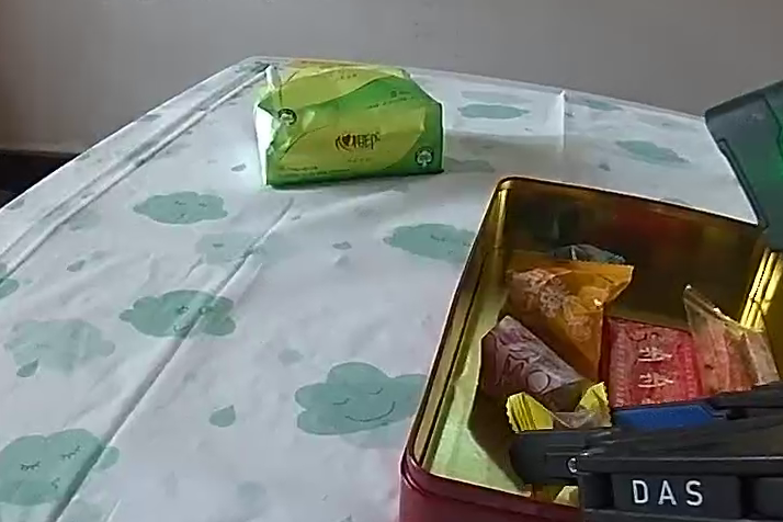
Q: How far off is the green packet at 327,117 from whoever took this picture? [centimeters] Just the number.
A: 47.2
Q: What's your best estimate of how long the green packet at 327,117 is? [centimeters] Just the number.
A: 13.7
Q: Estimate depth: the red packet at 650,364. [centimeters] Just the number.
A: 30.6
